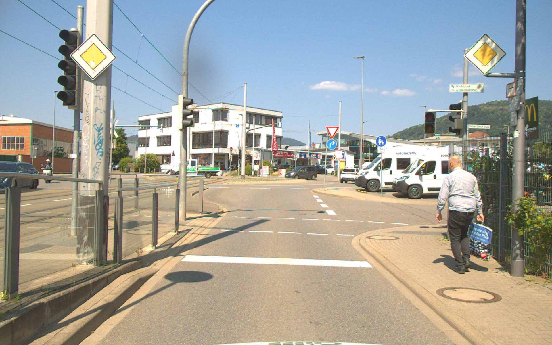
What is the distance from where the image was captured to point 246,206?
58.8 ft

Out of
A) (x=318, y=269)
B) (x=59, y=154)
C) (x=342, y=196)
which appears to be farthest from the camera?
(x=59, y=154)

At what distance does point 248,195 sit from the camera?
81.9 ft

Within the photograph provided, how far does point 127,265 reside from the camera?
6257 millimetres

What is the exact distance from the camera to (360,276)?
22.5 ft

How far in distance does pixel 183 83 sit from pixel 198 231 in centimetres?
403

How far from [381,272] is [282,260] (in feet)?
5.56

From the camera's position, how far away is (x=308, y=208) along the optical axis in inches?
707

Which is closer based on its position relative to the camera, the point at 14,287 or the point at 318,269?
the point at 14,287

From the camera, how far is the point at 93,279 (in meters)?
5.25

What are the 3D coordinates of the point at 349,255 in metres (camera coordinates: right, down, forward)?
(1.26, 1.49, 8.42)

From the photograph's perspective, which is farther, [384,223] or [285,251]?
[384,223]

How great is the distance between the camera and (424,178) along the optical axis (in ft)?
81.8

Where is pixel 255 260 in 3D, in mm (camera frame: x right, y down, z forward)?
(-423, 1438, 7769)

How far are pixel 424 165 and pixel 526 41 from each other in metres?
18.9

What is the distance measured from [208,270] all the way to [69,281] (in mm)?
2224

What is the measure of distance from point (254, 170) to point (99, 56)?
6547 cm

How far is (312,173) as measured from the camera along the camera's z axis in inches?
2433

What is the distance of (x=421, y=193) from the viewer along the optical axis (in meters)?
25.0

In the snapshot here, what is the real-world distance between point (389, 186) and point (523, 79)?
2163 cm

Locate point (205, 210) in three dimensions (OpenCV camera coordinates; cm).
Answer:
(-245, 127, 1511)

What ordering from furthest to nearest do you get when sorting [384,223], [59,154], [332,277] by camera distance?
1. [59,154]
2. [384,223]
3. [332,277]

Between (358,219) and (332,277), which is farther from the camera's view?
(358,219)
